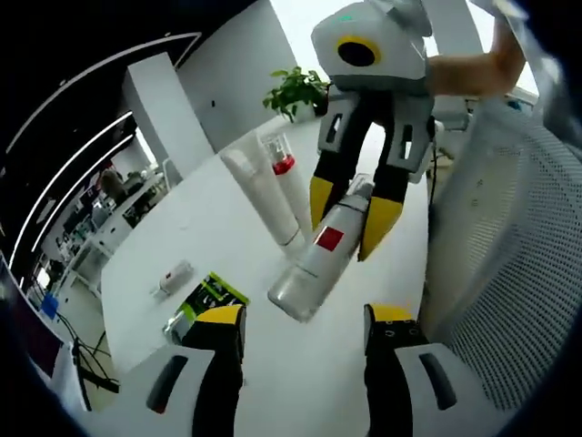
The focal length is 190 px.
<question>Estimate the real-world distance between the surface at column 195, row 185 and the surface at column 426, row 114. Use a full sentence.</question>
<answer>The surface at column 195, row 185 and the surface at column 426, row 114 sit about 90.3 cm from each other.</answer>
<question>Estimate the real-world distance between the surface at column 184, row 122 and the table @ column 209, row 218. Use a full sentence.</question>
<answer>The surface at column 184, row 122 and the table @ column 209, row 218 sit about 268.2 cm from each other.</answer>
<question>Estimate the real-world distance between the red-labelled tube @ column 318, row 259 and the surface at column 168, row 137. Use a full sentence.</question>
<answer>The red-labelled tube @ column 318, row 259 and the surface at column 168, row 137 sit about 293.6 cm from each other.</answer>
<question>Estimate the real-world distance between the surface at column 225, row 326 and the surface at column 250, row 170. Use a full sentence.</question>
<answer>The surface at column 225, row 326 and the surface at column 250, row 170 sit about 16.7 cm from each other.</answer>
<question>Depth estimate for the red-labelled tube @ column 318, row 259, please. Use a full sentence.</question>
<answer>The range from the camera to the red-labelled tube @ column 318, row 259 is 11.4 cm.</answer>
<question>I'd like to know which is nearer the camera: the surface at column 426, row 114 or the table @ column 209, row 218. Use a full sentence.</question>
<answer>Between the surface at column 426, row 114 and the table @ column 209, row 218, the lens is nearest to the surface at column 426, row 114.</answer>
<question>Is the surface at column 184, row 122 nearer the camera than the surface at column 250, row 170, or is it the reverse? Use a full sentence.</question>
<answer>Of the two, the surface at column 184, row 122 and the surface at column 250, row 170, the one nearest the camera is the surface at column 250, row 170.</answer>
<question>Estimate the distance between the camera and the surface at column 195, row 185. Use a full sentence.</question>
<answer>Looking through the camera, the surface at column 195, row 185 is about 80.5 cm away.</answer>
